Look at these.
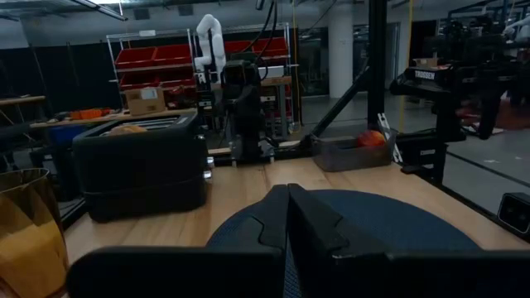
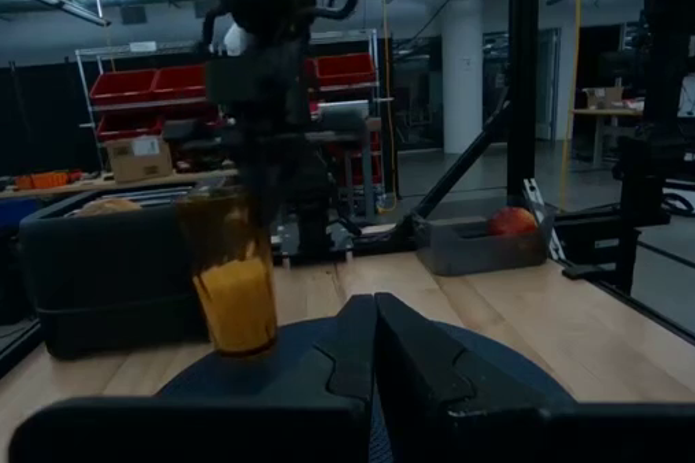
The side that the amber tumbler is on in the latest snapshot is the left.
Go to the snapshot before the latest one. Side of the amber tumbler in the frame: left.
